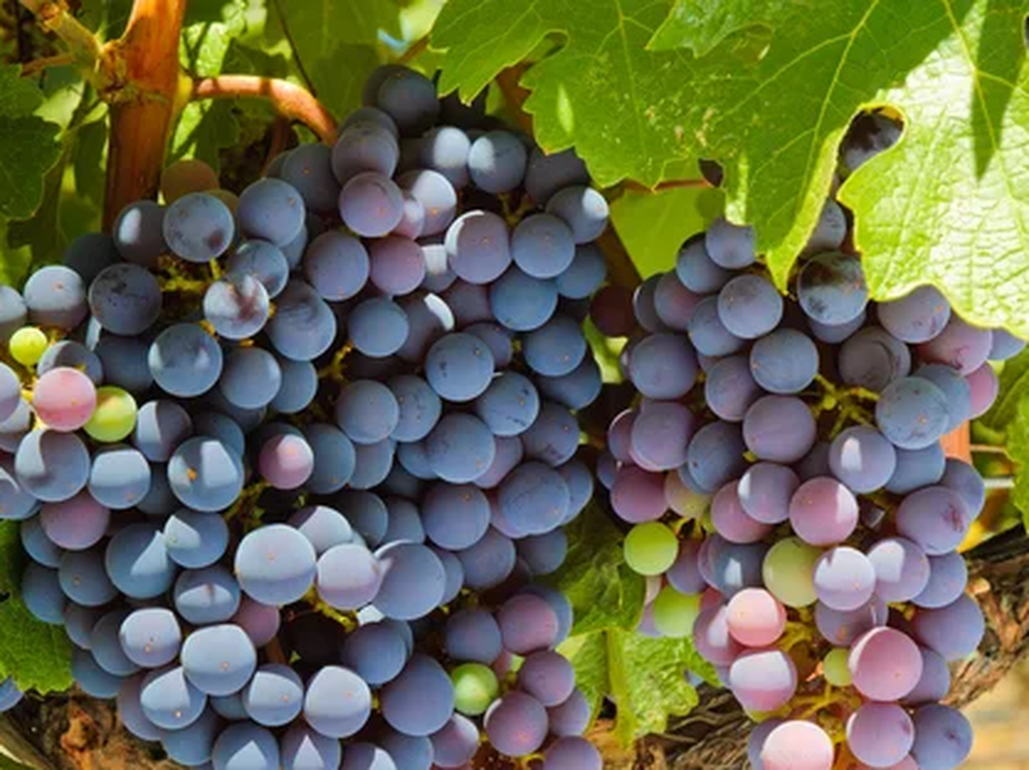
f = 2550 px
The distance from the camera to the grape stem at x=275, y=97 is 0.589 m.
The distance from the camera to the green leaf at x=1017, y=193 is 0.505 m.
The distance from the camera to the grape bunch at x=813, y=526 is 0.536 m.
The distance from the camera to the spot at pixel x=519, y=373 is 0.575 m.
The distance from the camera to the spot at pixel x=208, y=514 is 0.534 m.
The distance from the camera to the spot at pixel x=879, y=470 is 0.535 m.
